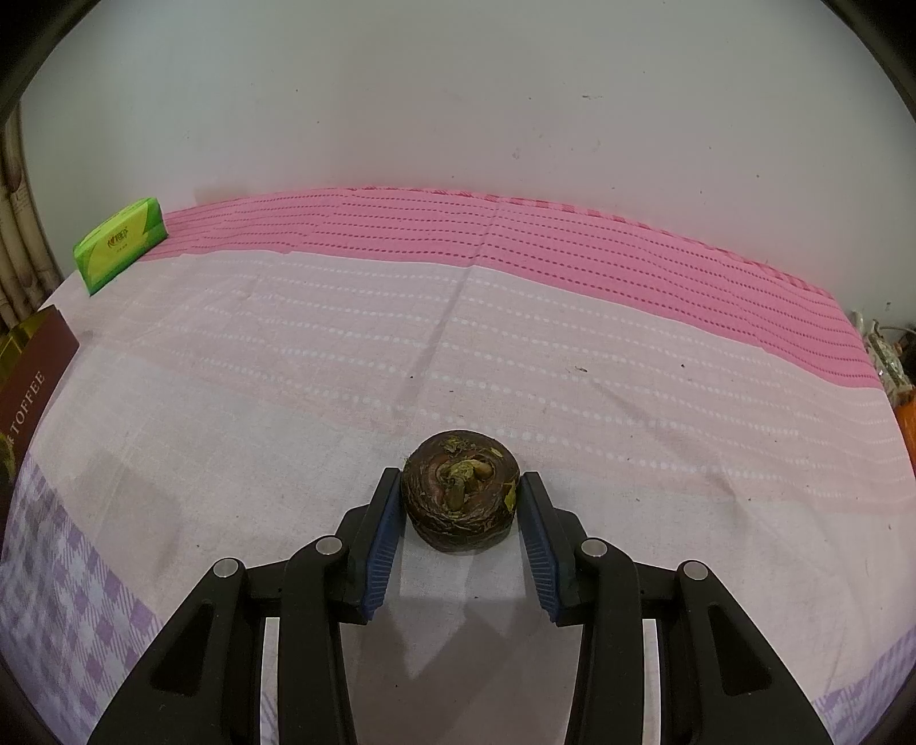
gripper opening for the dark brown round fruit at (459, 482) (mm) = 37
